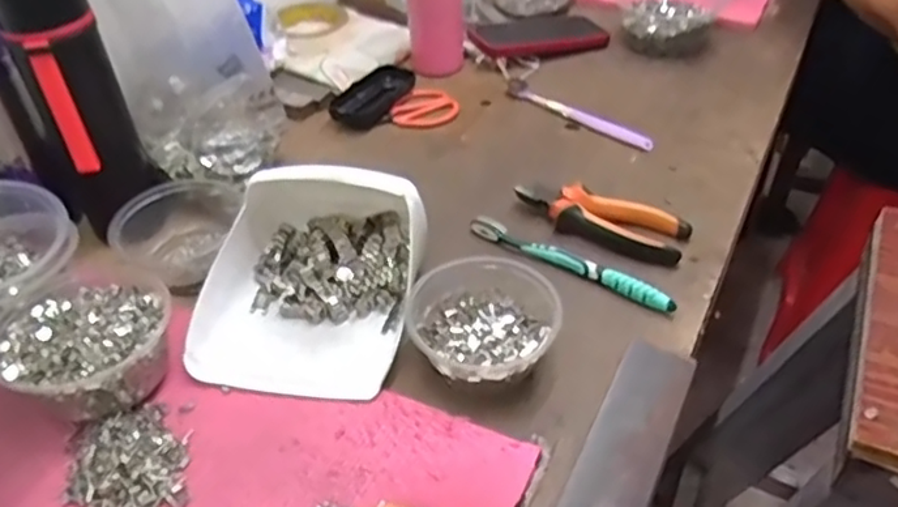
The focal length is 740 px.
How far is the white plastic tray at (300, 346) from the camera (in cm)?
56.1
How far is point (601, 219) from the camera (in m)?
0.641
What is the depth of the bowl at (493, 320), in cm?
53.6
